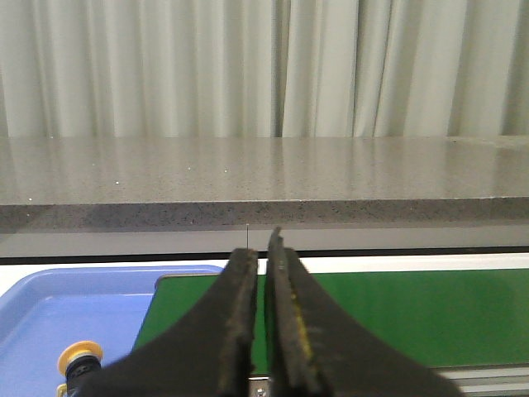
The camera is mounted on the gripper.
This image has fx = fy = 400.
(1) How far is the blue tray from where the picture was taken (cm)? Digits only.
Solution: 49.0
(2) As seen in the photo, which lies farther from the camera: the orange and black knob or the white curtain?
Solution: white curtain
